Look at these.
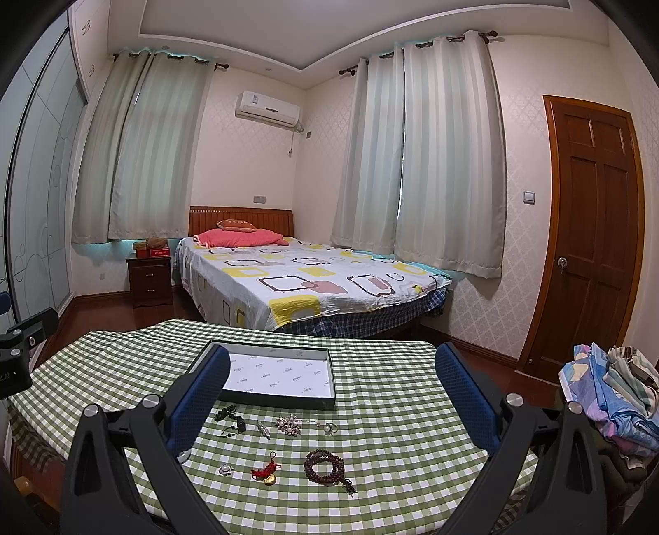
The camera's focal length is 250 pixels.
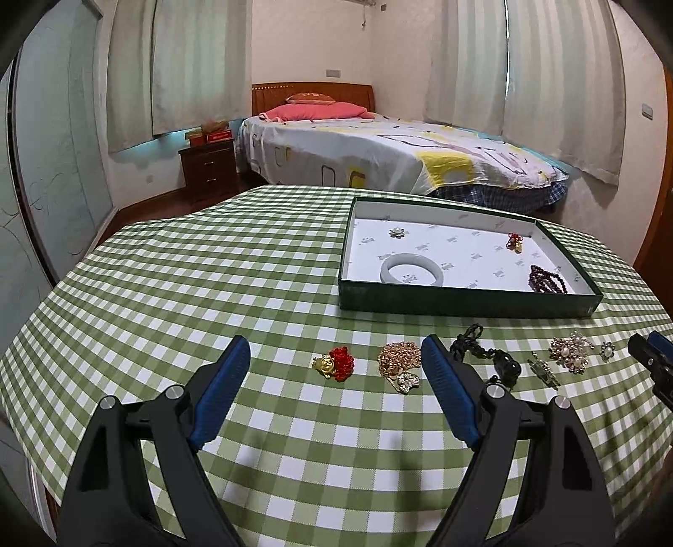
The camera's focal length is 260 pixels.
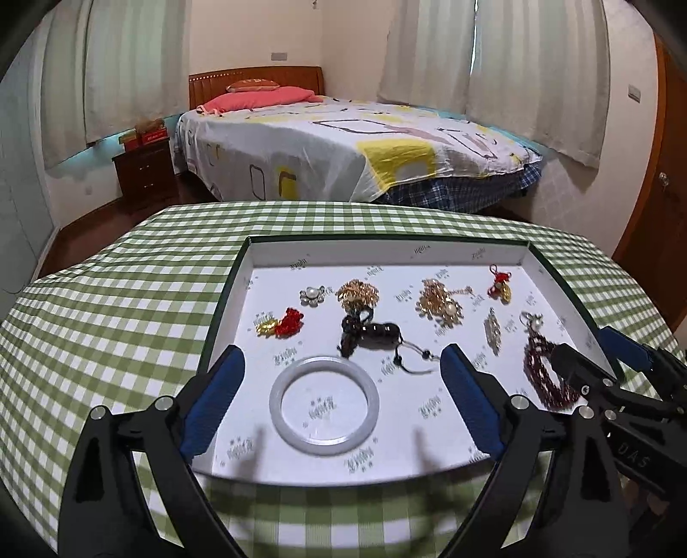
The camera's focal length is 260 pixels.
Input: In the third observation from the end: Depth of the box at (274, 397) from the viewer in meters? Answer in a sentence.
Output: The box at (274, 397) sits 0.44 meters from the camera.
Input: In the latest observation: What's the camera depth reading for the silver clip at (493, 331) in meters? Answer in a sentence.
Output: The camera is separated from the silver clip at (493, 331) by 0.21 meters.
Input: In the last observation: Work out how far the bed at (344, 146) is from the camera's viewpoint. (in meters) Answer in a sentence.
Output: The z-distance from the camera to the bed at (344, 146) is 0.43 meters.
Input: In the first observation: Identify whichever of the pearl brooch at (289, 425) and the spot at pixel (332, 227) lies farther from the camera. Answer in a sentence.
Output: Between the pearl brooch at (289, 425) and the spot at pixel (332, 227), the greater distance from the camera belongs to the spot at pixel (332, 227).
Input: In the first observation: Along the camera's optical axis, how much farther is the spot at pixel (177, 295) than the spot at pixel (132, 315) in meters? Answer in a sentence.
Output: From the viewpoint, the spot at pixel (177, 295) is farther than the spot at pixel (132, 315) by approximately 0.60 meters.
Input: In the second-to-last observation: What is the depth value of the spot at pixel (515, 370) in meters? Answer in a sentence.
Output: The distance between the lens and the spot at pixel (515, 370) is 0.16 meters.
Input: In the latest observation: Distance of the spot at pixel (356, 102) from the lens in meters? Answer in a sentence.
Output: The distance from the camera to the spot at pixel (356, 102) is 1.81 meters.
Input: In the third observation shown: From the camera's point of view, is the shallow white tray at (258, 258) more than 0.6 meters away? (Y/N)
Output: N
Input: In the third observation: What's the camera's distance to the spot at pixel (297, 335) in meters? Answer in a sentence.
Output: The range from the camera to the spot at pixel (297, 335) is 0.20 meters.
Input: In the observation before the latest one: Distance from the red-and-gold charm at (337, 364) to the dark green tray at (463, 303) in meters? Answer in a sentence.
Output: The distance of the dark green tray at (463, 303) from the red-and-gold charm at (337, 364) is about 0.13 meters.
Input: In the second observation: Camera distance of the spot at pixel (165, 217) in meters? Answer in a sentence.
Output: The distance between the lens and the spot at pixel (165, 217) is 1.67 meters.
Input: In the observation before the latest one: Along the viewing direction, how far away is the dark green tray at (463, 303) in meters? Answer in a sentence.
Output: Looking through the camera, the dark green tray at (463, 303) is about 0.21 meters away.
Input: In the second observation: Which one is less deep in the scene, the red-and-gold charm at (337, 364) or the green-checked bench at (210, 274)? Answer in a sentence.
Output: Of the green-checked bench at (210, 274) and the red-and-gold charm at (337, 364), the one nearer the lens is the red-and-gold charm.
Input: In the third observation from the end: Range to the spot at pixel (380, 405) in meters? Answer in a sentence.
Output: The camera depth at the spot at pixel (380, 405) is 0.49 meters.
